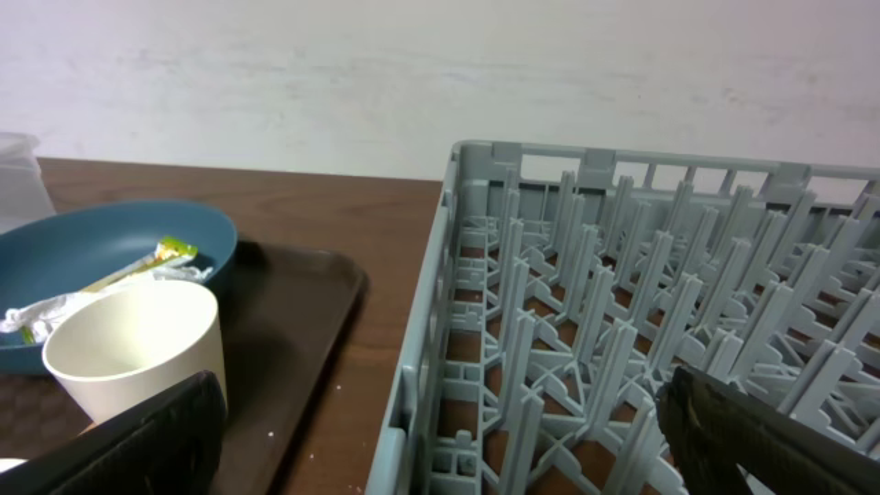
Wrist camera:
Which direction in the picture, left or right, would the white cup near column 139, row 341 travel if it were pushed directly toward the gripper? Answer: right
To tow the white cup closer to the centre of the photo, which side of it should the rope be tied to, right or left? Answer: right
